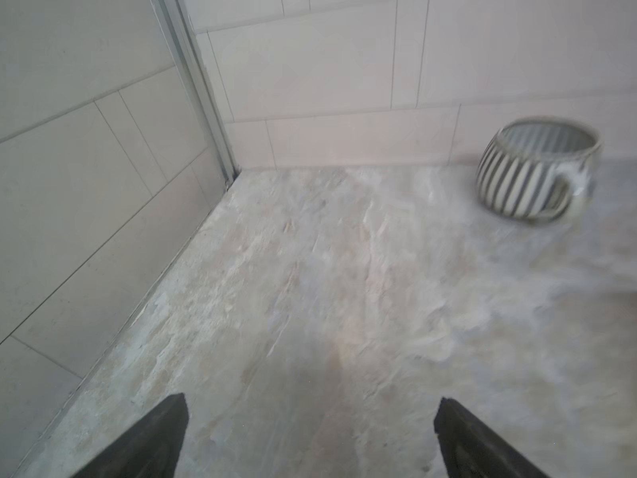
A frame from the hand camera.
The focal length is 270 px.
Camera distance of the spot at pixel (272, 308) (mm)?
around 254 mm
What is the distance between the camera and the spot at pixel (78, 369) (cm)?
around 25.9 cm
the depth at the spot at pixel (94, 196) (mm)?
around 289 mm
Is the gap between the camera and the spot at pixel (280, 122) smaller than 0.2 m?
no
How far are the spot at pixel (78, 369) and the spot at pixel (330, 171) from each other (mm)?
around 375 mm
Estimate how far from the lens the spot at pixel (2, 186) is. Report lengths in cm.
around 22.0 cm
